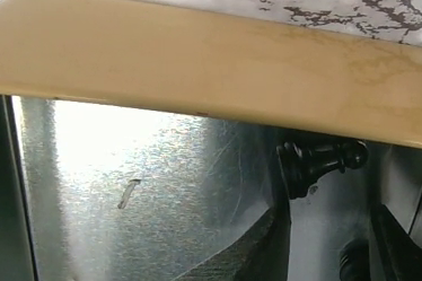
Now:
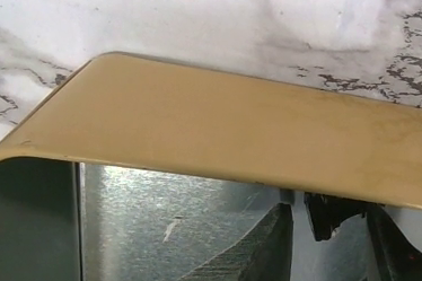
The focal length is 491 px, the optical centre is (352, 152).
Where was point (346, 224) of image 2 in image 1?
[326, 183]
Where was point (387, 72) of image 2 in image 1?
[363, 2]
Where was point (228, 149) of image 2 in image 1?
[168, 81]
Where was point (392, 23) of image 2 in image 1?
out of view
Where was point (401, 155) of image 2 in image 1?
[381, 88]
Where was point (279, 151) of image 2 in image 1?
[232, 83]
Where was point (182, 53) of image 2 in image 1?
out of view
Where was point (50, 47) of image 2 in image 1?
out of view
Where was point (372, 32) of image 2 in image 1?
out of view
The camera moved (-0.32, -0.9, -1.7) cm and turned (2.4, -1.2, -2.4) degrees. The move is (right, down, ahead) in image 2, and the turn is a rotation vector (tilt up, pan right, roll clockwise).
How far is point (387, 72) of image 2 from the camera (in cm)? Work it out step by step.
Match in image 1: (363, 2)
Lens distortion: small
Without the rotation = (363, 2) rotated by (-2.4, 1.2, 2.4) degrees = (379, 25)
Disparity in y = 25 - 72 = -47 px
Pixels from centre = 25 - 152 = -127 px
Depth = (focal length * move down - pixels from centre * move ahead) / disparity = (491 * (-0.9) - (-127) * (-1.7)) / (-47) = (-441.9 - 215.9) / (-47) = -657.8 / (-47) = 14.0 cm
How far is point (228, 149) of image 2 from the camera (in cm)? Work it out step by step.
Match in image 1: (168, 81)
Lens distortion: small
Without the rotation = (168, 81) rotated by (-2.4, 1.2, 2.4) degrees = (183, 95)
Disparity in y = 95 - 149 = -54 px
Pixels from centre = 95 - 152 = -57 px
Depth = (focal length * move down - pixels from centre * move ahead) / disparity = (491 * (-0.9) - (-57) * (-1.7)) / (-54) = (-441.9 - 96.9) / (-54) = -538.8 / (-54) = 10.0 cm
